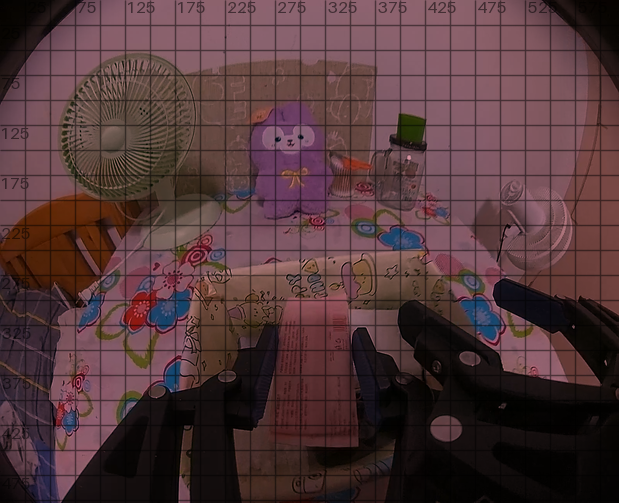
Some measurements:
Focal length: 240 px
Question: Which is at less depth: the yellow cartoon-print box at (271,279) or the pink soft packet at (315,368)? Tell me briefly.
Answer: Should be the pink soft packet.

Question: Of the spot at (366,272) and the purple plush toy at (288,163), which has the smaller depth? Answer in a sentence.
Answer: That would be the spot at (366,272).

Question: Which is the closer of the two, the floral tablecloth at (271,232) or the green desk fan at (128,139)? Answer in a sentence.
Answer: It's the green desk fan.

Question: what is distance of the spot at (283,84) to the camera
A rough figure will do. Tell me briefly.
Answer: 0.35m, roughly.

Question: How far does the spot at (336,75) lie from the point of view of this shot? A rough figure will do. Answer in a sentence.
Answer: That's 0.35m.

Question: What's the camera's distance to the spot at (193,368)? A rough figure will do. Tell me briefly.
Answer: Somewhere near 0.12m.

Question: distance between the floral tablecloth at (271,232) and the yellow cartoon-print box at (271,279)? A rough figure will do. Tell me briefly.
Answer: 0.21m

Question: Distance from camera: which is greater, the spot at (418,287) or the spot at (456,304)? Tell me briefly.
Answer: The spot at (418,287).

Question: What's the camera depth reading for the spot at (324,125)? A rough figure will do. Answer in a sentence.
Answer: The depth is 0.42m.

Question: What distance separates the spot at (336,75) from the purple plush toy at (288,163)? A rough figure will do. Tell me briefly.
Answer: Approximately 0.23m.

